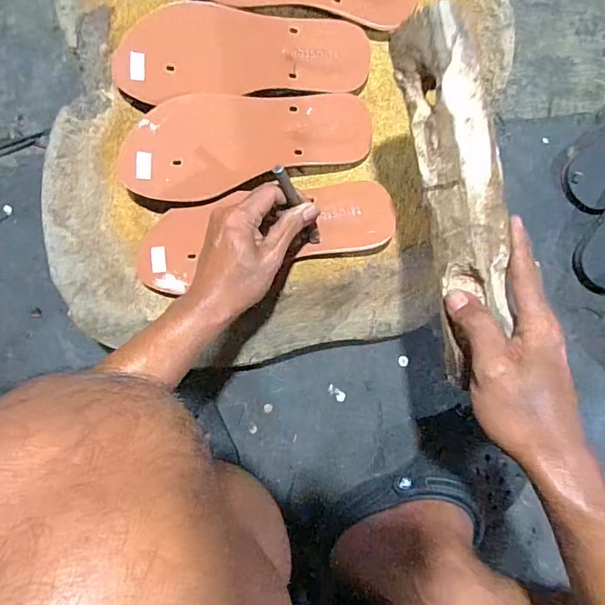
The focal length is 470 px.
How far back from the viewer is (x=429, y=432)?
21.96 inches

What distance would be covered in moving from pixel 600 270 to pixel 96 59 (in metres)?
0.61

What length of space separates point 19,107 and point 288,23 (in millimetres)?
327

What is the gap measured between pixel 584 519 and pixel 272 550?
0.20 m

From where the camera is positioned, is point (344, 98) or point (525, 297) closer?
point (525, 297)

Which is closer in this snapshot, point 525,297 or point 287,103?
point 525,297

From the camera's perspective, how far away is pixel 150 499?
126 millimetres

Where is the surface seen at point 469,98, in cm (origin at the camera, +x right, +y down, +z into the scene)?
(11.4, -14.1, 31.7)

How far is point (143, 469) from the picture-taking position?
0.13 metres

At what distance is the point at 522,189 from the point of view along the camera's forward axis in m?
0.57

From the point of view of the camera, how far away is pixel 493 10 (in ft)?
1.51

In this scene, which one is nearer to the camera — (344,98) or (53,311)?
(344,98)

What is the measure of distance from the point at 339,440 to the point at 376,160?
12.51 inches

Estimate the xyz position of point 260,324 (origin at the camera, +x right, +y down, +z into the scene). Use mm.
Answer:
(-45, 20, 482)

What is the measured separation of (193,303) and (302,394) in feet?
0.71

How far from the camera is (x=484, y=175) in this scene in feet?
1.05

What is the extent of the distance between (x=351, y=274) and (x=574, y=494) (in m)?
0.25

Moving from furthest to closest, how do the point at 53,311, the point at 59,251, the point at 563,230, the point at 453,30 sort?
the point at 563,230, the point at 53,311, the point at 59,251, the point at 453,30

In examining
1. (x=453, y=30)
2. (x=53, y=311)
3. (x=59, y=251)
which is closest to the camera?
(x=453, y=30)

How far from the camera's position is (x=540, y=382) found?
30.5 centimetres

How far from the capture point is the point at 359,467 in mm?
559

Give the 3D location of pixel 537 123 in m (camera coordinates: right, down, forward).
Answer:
(0.280, -0.217, 0.560)

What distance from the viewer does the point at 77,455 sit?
0.425 feet
